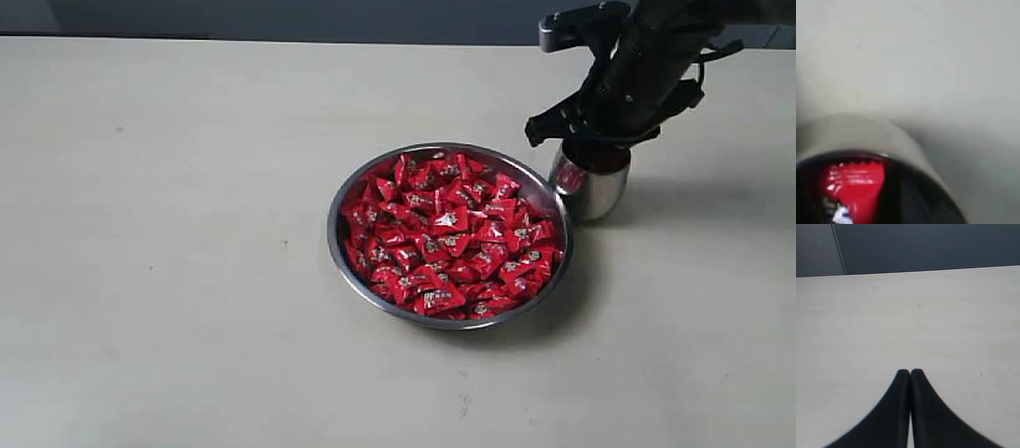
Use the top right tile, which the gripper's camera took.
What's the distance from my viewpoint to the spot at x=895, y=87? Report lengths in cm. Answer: 17.8
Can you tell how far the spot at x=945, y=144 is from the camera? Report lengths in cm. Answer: 18.5
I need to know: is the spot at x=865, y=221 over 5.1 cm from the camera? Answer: yes
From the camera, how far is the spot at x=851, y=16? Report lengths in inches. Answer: 6.7
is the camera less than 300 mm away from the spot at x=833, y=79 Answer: yes
